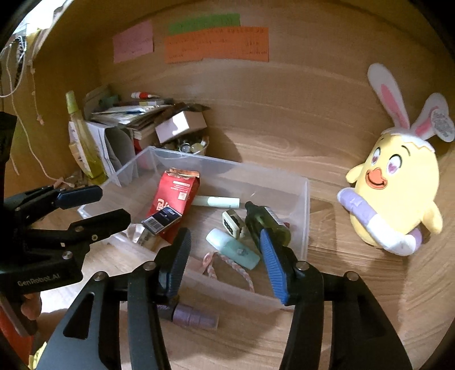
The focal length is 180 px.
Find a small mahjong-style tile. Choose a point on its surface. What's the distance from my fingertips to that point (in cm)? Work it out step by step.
Where the fingertips would meet: at (225, 237), depth ≈ 12.9 cm
Small mahjong-style tile: at (233, 223), depth ≈ 22.0 cm
Forward = object depth − fingertip depth = 22.0 − 12.9 = 9.1 cm
Right of the fingertips ≈ 1.0 cm
Down from the fingertips ≈ 0.7 cm
Distance = √(forward² + right² + down²) = √(9.1² + 1.0² + 0.7²) = 9.2 cm
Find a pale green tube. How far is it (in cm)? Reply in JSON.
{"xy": [215, 201], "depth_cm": 26.4}
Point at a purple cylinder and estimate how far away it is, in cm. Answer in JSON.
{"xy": [195, 318], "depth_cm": 13.7}
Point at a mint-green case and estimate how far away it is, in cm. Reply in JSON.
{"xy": [233, 249], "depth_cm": 20.2}
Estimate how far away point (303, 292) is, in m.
0.057
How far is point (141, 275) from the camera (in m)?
0.067
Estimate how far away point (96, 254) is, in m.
0.203
